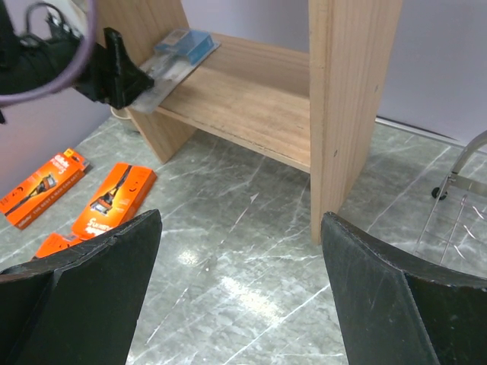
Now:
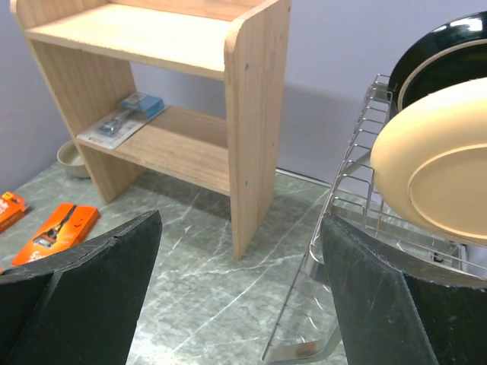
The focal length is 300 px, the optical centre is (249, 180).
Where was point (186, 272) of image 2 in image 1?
[251, 255]
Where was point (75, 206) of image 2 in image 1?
[130, 166]
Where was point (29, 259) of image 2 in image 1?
[86, 227]
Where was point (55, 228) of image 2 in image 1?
[111, 192]
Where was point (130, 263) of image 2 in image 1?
on the gripper
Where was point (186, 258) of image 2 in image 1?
[251, 237]
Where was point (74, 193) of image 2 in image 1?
[131, 150]
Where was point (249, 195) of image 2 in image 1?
[337, 168]
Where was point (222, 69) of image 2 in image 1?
out of view
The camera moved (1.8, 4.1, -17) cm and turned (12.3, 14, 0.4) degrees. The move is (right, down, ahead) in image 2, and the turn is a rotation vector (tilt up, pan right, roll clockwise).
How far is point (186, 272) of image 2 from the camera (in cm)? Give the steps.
Same point in image 1: (251, 255)
Lens distortion: small
Corrected for the turn = (251, 255) rotated by (-12.3, -14, -0.4) degrees = (174, 333)
Shift in y = 333 − 272 = 61 px
Pixels from centre = 333 − 180 = 153 px
Depth = (focal length × move down − pixels from centre × move ahead) / shift = (300 × 4.1 − 153 × (-17)) / 61 = (1230 − (-2601)) / 61 = 3831 / 61 = 62.8 cm
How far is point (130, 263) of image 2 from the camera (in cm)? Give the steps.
Same point in image 1: it moves with the camera, so can't triangulate
Depth by eye ≈ 11.1 cm
